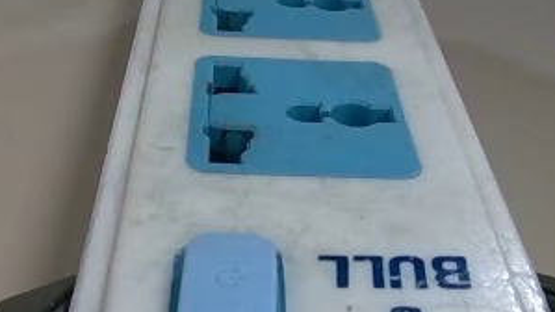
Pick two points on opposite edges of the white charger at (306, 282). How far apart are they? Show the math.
True size ~ 5.4 cm
Edge pixels: (81, 271), (541, 294)
Apparent size = sqrt((541 - 81)**2 + (294 - 271)**2) = 461 px
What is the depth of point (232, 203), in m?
0.095
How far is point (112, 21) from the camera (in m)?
0.200
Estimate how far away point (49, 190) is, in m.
0.144
